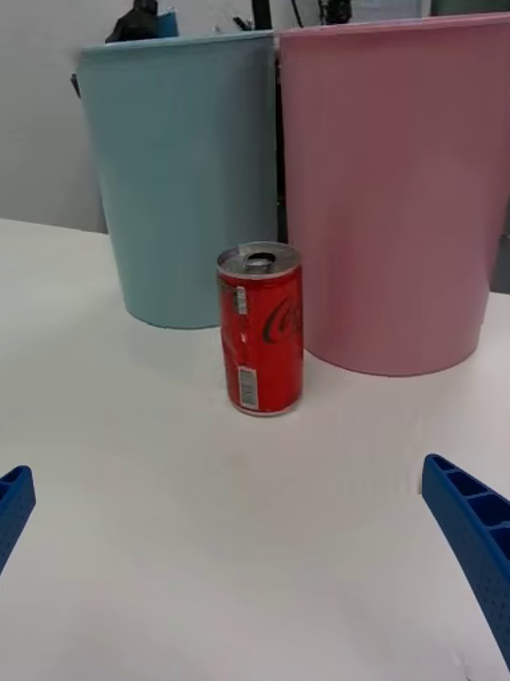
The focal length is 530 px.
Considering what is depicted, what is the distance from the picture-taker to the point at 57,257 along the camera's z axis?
615mm

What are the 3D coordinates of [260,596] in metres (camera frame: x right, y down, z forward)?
(0.002, 0.117, 0.240)

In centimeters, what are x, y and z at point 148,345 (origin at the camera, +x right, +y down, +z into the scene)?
(-8.9, 0.4, 43.2)

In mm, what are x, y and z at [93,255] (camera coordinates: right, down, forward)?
(-193, -102, 614)

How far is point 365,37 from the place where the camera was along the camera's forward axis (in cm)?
27.0

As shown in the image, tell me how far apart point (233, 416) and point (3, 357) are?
213mm

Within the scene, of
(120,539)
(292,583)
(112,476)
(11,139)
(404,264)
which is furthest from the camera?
(11,139)

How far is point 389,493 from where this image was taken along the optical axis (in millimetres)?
289

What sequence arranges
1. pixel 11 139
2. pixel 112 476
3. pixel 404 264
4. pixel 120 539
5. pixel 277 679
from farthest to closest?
pixel 11 139 > pixel 404 264 > pixel 112 476 > pixel 120 539 > pixel 277 679

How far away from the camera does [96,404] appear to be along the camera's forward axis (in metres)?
0.366

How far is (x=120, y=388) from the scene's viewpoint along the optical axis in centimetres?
38.3

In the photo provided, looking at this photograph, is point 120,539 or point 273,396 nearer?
point 120,539

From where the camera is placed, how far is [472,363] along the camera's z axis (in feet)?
1.285

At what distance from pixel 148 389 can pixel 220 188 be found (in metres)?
0.160

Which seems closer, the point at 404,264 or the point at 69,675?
the point at 69,675

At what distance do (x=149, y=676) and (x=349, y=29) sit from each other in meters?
0.320

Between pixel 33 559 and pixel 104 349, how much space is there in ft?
0.651

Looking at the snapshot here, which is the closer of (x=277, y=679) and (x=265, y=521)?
(x=277, y=679)

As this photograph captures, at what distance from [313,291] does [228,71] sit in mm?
163

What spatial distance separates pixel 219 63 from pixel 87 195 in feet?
5.337

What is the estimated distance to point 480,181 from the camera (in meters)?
0.311

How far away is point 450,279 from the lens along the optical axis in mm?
343

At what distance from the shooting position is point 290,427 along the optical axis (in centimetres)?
33.9
